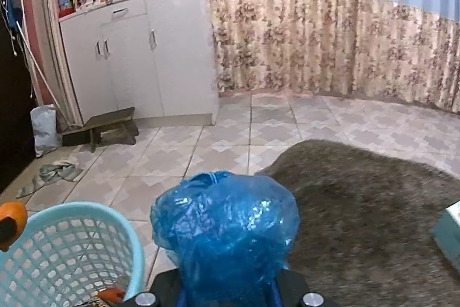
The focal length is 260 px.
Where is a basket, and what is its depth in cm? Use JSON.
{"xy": [73, 251], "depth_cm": 36.1}
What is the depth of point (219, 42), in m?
1.902
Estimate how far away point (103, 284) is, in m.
0.412
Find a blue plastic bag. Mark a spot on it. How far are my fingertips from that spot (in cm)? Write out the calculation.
Where the fingertips would meet: at (229, 255), depth ≈ 12.9 cm
Blue plastic bag: at (227, 229), depth ≈ 9.0 cm
Ahead = object depth - fingertip depth = 9.0 - 12.9 = -3.9 cm
Right of the fingertips ≈ -0.1 cm
Down from the fingertips ≈ -2.0 cm
Total distance = √(ahead² + right² + down²) = √((-3.9)² + (-0.1)² + (-2.0)²) = 4.4 cm
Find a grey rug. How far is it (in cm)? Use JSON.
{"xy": [365, 249], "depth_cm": 24.3}
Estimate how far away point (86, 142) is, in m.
1.648
